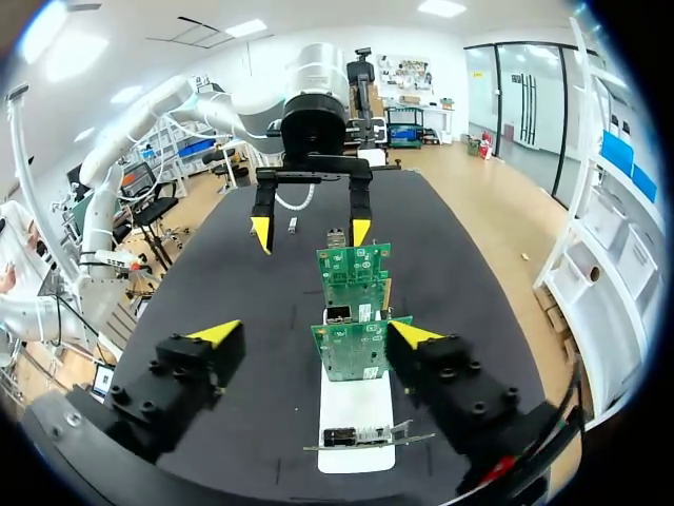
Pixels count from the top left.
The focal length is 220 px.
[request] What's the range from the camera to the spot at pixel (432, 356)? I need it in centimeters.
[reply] 6.0 centimeters.
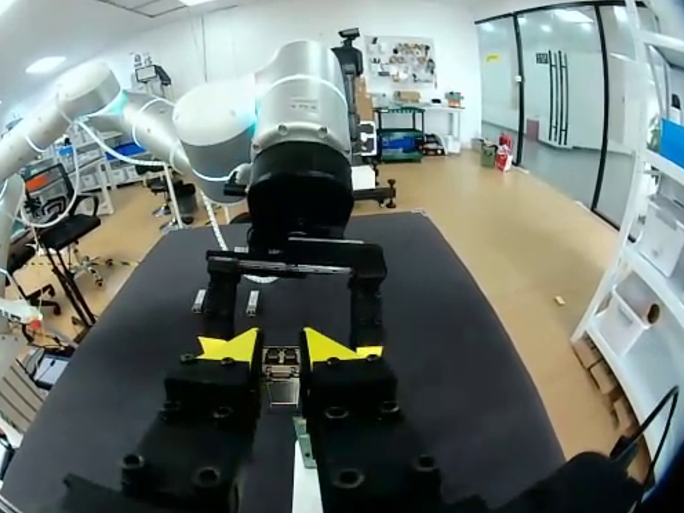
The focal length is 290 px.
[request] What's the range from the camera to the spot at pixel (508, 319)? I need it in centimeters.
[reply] 133.1 centimeters.
